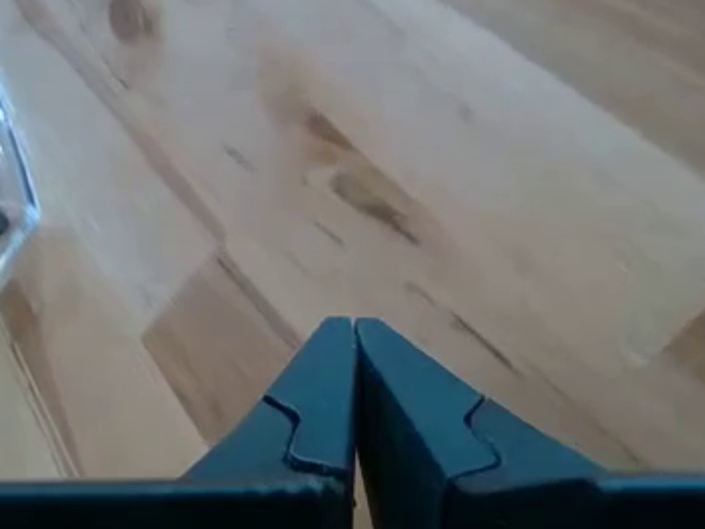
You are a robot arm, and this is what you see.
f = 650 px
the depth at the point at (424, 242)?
16.6 centimetres
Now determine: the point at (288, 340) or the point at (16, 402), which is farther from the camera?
The point at (16, 402)
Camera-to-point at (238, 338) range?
18.4 centimetres
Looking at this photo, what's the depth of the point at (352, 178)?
17.8 centimetres
